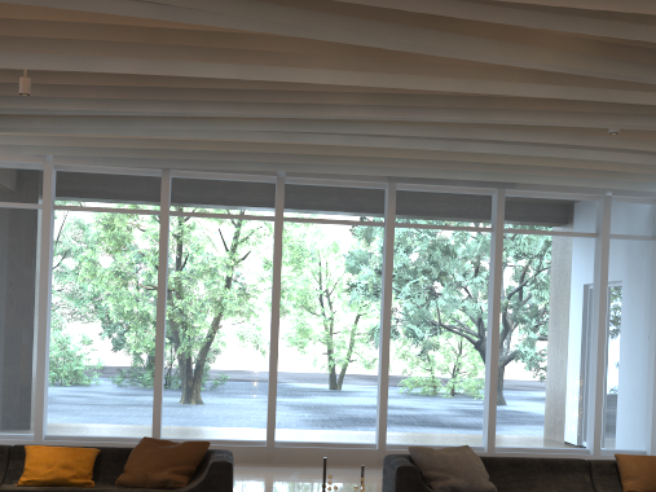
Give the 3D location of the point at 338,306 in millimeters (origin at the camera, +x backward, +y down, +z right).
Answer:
(-14332, 754, 131)

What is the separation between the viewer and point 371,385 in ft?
46.9

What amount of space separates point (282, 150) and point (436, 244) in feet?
8.01

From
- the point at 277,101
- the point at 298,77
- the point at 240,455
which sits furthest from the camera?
the point at 240,455

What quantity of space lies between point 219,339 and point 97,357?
1.48 meters

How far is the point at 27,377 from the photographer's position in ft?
45.9

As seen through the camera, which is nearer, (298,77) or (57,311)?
(298,77)

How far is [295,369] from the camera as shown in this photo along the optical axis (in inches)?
561

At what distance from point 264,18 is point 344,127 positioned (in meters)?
3.91

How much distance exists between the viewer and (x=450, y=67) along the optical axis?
860cm

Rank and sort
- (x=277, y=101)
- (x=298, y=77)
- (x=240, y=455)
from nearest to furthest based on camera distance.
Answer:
(x=298, y=77)
(x=277, y=101)
(x=240, y=455)

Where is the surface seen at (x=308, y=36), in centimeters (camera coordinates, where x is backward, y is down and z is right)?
(-731, -130, -12)

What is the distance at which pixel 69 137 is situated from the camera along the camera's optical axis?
13.6 metres

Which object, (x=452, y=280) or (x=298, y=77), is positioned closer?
(x=298, y=77)

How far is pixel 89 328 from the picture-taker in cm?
1408

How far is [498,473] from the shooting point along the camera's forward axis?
1004cm

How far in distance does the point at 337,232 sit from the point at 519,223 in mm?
2335

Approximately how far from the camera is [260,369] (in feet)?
46.6

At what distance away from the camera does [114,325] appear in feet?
46.3

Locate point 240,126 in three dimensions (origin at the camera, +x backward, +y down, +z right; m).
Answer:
(-10.91, -1.11, -0.81)

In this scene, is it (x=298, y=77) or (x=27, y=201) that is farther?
(x=27, y=201)

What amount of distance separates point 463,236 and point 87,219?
183 inches

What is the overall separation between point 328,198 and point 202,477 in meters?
5.72
